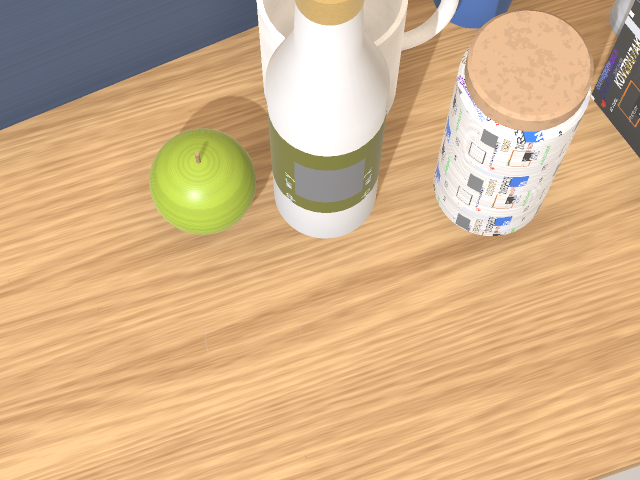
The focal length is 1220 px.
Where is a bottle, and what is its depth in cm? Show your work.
Pixel: (326, 118)
Opposite edges: (268, 119), (385, 119)
Span in pixels = 385 - 268 = 117 px
Actual span ≈ 5.7 cm
Distance = focal length × actual span / span in pixels = 1220 × 5.7 / 117 = 59.4 cm
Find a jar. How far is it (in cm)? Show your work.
Pixel: (511, 120)
Opposite edges: (452, 95), (566, 148)
Span in pixels = √((566 - 452)² + (148 - 95)²) = 126 px
Actual span ≈ 6.4 cm
Distance = focal length × actual span / span in pixels = 1220 × 6.4 / 126 = 62.0 cm
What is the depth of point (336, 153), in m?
0.59
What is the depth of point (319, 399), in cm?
67.0
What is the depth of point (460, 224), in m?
0.70
